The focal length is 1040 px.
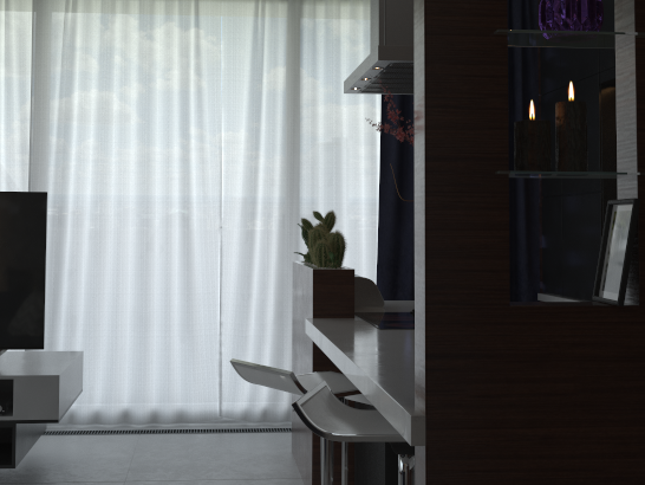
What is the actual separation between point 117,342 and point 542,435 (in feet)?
13.7

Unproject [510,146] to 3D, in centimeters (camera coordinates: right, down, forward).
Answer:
(113, -58, 627)

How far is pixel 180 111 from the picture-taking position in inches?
238

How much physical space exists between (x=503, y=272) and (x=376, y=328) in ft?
6.02

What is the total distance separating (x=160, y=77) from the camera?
6.08 m

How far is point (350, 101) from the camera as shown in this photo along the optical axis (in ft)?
20.3

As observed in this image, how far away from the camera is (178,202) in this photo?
6.08m

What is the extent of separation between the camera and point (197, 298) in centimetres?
610

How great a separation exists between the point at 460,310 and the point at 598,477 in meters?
0.44

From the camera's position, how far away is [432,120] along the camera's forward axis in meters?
2.14

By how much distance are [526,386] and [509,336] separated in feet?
0.35

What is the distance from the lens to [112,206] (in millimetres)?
6039

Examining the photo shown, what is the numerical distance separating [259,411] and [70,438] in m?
1.09

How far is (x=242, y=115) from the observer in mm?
6127

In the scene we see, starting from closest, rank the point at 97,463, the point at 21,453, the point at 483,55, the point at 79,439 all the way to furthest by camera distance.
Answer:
the point at 483,55
the point at 21,453
the point at 97,463
the point at 79,439

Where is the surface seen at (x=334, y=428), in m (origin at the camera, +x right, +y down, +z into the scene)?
(0.03, 0.46, 2.66)

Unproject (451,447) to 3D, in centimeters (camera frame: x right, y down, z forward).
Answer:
(26, 41, 215)

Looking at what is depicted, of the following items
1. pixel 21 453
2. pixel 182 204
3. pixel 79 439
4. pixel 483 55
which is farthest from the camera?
pixel 182 204

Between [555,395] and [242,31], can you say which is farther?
[242,31]

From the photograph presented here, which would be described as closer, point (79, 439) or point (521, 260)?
point (79, 439)

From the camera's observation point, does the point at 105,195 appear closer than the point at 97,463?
No

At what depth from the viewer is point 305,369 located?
4693 mm

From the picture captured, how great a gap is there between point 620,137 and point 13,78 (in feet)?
14.8
